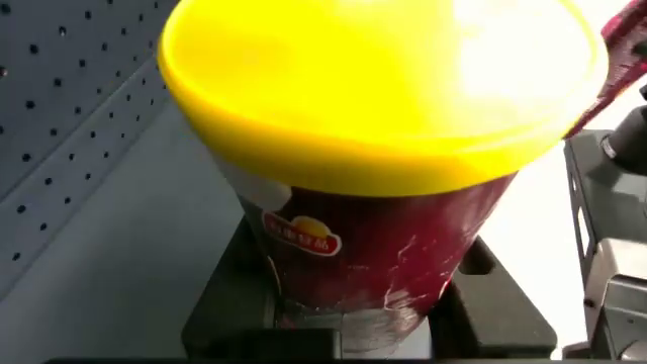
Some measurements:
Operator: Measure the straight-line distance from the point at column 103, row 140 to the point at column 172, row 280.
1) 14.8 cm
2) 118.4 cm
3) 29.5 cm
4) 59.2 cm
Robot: 1
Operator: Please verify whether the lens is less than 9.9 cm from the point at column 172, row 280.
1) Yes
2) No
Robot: 2
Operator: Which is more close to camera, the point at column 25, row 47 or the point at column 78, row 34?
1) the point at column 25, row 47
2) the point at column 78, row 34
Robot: 1
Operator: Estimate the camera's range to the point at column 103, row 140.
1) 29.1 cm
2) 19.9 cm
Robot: 1
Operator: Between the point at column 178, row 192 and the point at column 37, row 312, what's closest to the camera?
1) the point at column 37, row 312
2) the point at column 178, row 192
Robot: 1
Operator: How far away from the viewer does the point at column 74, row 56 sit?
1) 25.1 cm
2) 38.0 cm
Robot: 1
